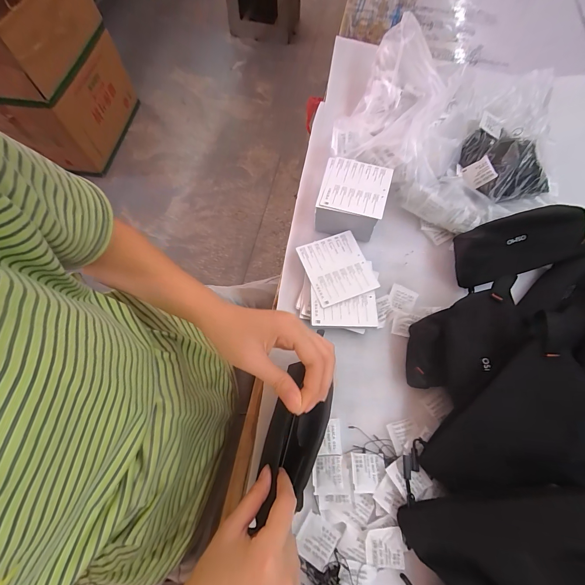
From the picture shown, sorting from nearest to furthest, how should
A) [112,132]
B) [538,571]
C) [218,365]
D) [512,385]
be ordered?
[538,571] → [512,385] → [218,365] → [112,132]

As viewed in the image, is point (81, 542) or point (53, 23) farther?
point (53, 23)

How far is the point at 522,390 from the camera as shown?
0.31 m

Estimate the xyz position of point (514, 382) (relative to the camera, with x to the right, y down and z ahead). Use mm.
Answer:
(239, 97, 318)

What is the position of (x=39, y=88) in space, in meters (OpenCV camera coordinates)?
(-0.916, -0.740, 1.071)

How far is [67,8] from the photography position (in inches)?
43.21

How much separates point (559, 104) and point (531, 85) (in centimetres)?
17.7

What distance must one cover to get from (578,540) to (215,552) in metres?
0.29

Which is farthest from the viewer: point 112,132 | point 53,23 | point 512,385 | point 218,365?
point 112,132

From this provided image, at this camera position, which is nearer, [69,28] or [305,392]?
[305,392]

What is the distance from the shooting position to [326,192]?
17.19 inches

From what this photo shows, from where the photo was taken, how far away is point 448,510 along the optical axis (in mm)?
296

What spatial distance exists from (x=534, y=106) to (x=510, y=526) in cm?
64.8

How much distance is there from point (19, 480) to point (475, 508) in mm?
373

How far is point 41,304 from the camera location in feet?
0.65

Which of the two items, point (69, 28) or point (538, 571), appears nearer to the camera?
point (538, 571)

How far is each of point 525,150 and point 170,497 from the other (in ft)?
2.15

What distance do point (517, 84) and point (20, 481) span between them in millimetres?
832

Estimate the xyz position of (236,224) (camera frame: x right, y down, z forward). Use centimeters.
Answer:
(-27.6, -33.6, 145.1)

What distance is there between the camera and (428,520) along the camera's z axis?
0.991ft

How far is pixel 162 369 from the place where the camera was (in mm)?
319

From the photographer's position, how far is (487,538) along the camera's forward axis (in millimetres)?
272

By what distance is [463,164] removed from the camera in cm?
49.8
